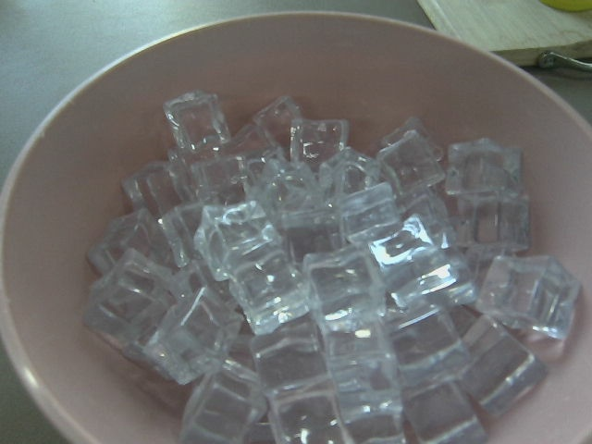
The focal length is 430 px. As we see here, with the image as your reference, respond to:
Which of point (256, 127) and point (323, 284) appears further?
point (256, 127)

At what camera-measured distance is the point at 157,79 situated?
0.667 feet

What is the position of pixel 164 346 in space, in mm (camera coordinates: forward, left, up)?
(161, 50, -46)

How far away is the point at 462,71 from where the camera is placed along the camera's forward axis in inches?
7.89

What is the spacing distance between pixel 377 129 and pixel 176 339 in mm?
150

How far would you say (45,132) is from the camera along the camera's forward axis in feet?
0.56

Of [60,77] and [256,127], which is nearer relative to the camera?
[256,127]

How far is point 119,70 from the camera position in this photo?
0.19m

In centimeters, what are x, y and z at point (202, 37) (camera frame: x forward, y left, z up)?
(20.2, 4.4, 8.8)

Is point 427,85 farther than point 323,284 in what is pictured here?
Yes

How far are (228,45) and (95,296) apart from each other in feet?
0.42

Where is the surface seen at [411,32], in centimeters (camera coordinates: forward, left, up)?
(20.1, -5.4, 9.0)

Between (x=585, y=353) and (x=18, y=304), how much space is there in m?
0.19

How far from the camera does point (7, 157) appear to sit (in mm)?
277

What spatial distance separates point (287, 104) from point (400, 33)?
2.52 inches

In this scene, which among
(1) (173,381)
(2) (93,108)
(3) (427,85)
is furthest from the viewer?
(3) (427,85)

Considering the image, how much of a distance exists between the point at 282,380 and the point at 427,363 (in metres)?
0.05

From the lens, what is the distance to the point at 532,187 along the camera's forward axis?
0.20 m

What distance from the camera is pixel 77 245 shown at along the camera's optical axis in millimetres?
185

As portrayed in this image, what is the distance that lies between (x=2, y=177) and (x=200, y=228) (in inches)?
6.53

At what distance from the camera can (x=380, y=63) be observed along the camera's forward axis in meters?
0.21

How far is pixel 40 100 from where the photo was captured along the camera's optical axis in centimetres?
31.0

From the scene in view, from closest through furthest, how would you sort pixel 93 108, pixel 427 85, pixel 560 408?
pixel 560 408
pixel 93 108
pixel 427 85
